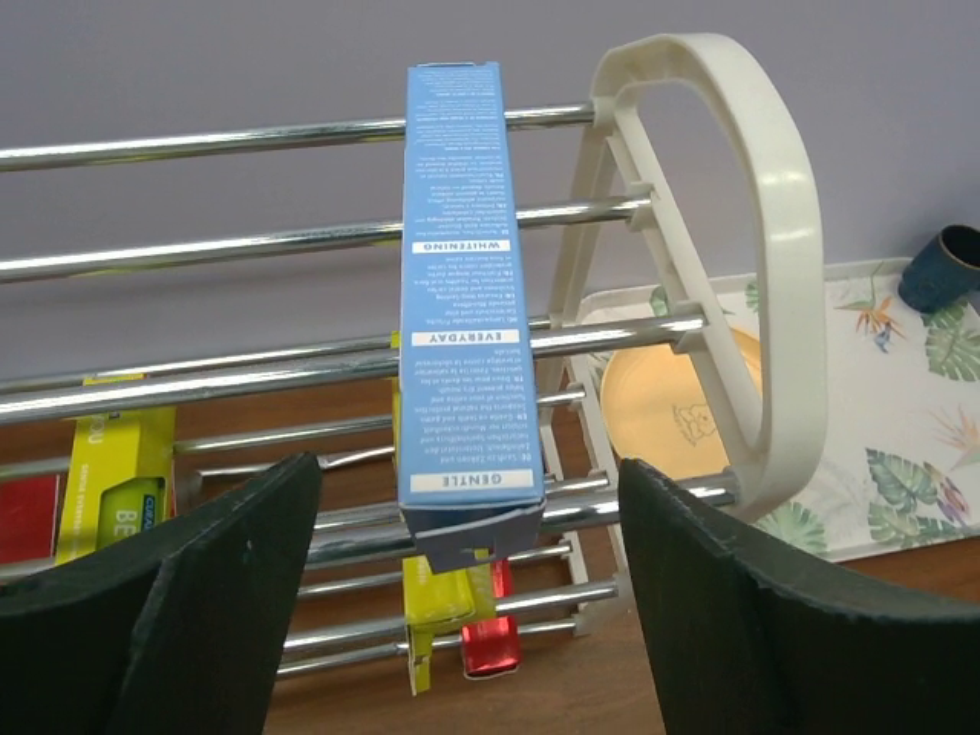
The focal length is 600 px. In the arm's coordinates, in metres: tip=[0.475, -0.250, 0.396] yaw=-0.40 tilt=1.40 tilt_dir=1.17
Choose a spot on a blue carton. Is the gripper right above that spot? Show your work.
Blue carton: at (470, 473)
Where the gripper would land: (467, 471)
Offset right in the image ≈ 0.001 m
Offset up in the image ≈ -0.007 m
Image right, in the arm's axes = (cos(yaw), sin(yaw)) = (cos(-0.40), sin(-0.40)) = (0.921, -0.389)
Image up, in the arm's axes = (-sin(yaw), cos(yaw)) = (0.389, 0.921)
Move = offset right * image right + offset up * image up = 0.001 * (0.921, -0.389) + (-0.007) * (0.389, 0.921) = (-0.002, -0.007) m
New position = tip + move = (0.475, -0.250) + (-0.002, -0.007) = (0.473, -0.257) m
Distance to move = sqrt((-0.002)^2 + (-0.007)^2) = 0.007 m
Lined up (within 0.02 m)? 0.007 < 0.02, so yes
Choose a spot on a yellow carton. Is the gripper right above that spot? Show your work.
Yellow carton: at (120, 470)
Where the gripper would land: (467, 471)
Offset right in the image ≈ -0.175 m
Offset up in the image ≈ 0.059 m
Image right, in the arm's axes = (cos(yaw), sin(yaw)) = (cos(-0.40), sin(-0.40)) = (0.921, -0.389)
Image up, in the arm's axes = (-sin(yaw), cos(yaw)) = (0.389, 0.921)
Move = offset right * image right + offset up * image up = -0.175 * (0.921, -0.389) + 0.059 * (0.389, 0.921) = (-0.138, 0.122) m
New position = tip + move = (0.475, -0.250) + (-0.138, 0.122) = (0.337, -0.128) m
Distance to move = sqrt((-0.138)^2 + 0.122^2) = 0.184 m
Lined up (within 0.02 m)? 0.184 >= 0.02, so no
